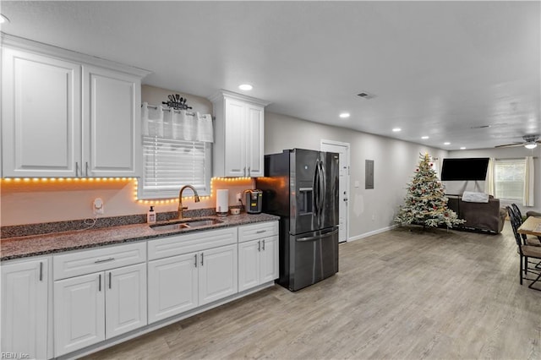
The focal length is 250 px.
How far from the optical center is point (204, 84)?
2885 mm

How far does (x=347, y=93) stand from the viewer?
319 centimetres

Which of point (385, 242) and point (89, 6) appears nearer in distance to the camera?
point (89, 6)

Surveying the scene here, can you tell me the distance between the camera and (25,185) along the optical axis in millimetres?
2227

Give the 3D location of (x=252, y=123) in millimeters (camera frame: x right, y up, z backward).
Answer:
(-249, 772, -3422)

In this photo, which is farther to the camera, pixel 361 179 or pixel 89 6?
pixel 361 179

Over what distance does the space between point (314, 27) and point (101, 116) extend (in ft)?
6.64

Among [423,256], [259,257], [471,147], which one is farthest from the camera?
[471,147]

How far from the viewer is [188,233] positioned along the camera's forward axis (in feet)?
8.27

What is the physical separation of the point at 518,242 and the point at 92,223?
17.9 feet

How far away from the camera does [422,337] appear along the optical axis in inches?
89.8

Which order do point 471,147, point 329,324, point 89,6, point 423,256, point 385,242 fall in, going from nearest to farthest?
point 89,6 < point 329,324 < point 423,256 < point 385,242 < point 471,147

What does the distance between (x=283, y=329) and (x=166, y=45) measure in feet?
9.04

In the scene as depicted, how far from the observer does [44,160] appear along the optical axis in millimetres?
2064

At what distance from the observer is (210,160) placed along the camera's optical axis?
3.36 metres

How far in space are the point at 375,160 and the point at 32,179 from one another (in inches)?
246

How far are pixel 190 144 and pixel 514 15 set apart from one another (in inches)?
123

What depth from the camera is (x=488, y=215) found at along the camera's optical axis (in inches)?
248

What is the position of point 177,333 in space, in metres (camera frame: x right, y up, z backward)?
(-0.88, -1.44, -2.34)

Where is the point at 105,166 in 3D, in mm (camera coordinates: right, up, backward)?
(-1554, 131, -2344)

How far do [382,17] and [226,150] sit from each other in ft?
6.98

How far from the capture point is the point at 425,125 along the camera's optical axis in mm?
5039
